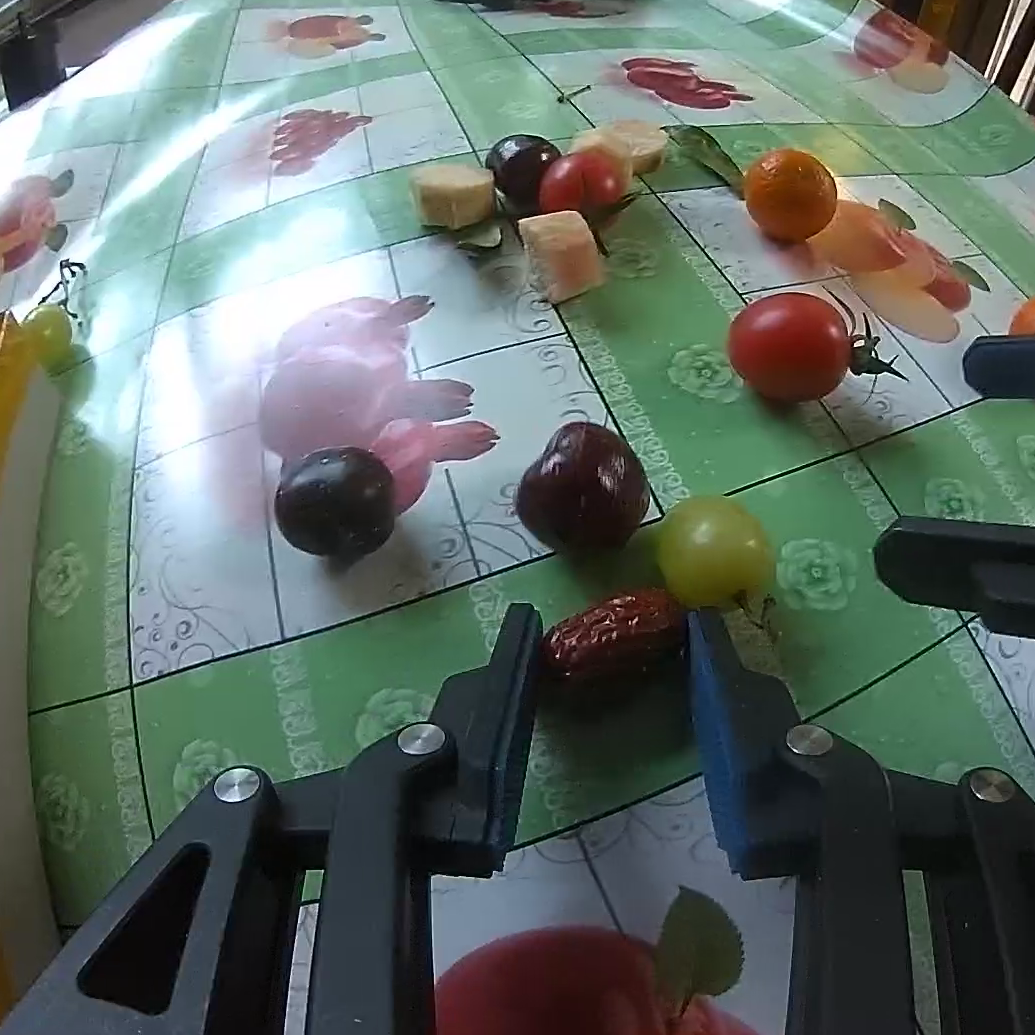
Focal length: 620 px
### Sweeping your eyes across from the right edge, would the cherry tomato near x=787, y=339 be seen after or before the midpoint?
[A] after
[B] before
[B] before

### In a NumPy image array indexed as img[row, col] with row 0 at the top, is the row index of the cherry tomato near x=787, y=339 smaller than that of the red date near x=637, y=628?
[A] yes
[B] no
[A] yes

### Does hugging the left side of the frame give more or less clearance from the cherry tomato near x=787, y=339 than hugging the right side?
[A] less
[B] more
[B] more

